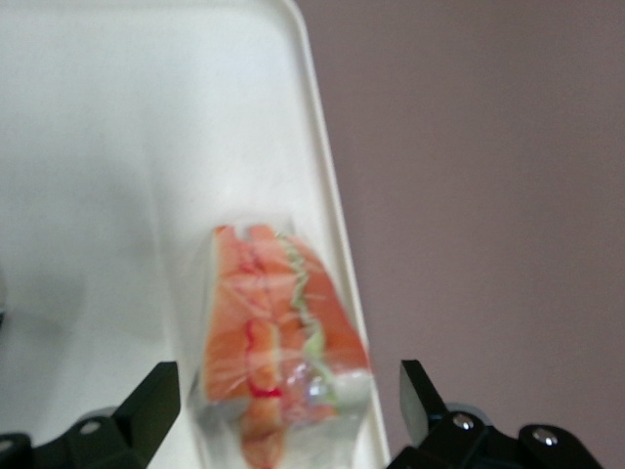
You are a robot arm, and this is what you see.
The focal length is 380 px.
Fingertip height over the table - 5.1 cm
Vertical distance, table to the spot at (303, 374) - 7.0 cm
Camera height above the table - 20.4 cm
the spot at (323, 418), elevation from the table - 6.8 cm
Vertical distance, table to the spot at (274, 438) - 6.7 cm
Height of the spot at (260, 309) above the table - 5.5 cm
